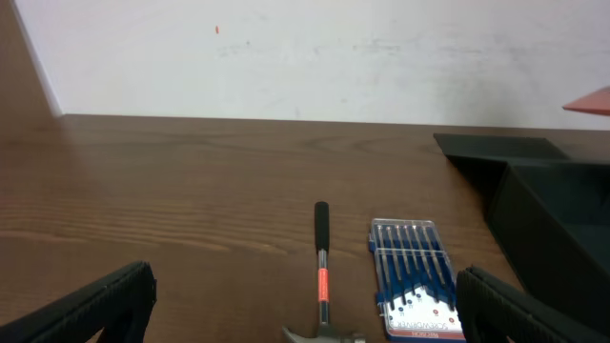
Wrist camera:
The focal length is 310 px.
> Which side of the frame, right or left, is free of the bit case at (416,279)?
Left
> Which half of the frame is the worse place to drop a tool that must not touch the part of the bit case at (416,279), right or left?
Right
